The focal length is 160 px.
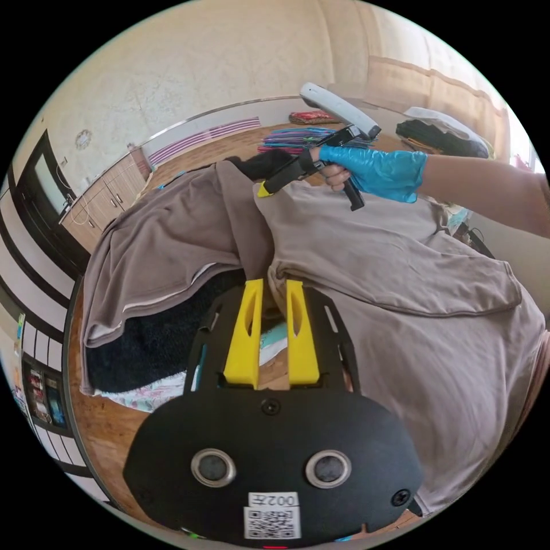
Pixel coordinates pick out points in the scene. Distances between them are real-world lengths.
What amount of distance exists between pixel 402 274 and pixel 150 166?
2187mm

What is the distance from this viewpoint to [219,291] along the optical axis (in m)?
0.21

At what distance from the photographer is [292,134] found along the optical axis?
48.4 centimetres

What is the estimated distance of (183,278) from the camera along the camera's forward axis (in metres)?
0.22

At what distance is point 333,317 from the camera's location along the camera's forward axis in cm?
8.7

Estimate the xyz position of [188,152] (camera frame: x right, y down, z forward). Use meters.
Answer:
(-0.891, -1.268, 1.178)

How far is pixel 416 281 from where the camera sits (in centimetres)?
19.9

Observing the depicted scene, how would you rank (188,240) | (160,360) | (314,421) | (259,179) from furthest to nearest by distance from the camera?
(259,179) > (188,240) > (160,360) > (314,421)

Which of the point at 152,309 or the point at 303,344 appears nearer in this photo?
the point at 303,344

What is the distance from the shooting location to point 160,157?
115.3cm

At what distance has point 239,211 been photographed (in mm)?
275

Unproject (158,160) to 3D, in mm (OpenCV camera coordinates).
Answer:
(-1268, -1265, 1161)

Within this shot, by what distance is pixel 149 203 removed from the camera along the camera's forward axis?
0.43 metres

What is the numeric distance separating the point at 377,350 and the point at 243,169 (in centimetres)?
53.7

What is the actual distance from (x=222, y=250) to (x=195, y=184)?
1.175 ft

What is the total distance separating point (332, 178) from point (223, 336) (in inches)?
9.41

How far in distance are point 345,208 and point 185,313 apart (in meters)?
0.34

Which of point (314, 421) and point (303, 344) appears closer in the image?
point (314, 421)

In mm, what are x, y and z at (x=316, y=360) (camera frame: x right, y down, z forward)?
(18, 36, 66)

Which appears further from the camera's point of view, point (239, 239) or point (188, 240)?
point (188, 240)

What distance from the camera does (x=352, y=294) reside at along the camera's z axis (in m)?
0.20

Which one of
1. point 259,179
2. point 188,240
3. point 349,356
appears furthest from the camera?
point 259,179

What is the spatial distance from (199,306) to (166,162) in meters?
1.90
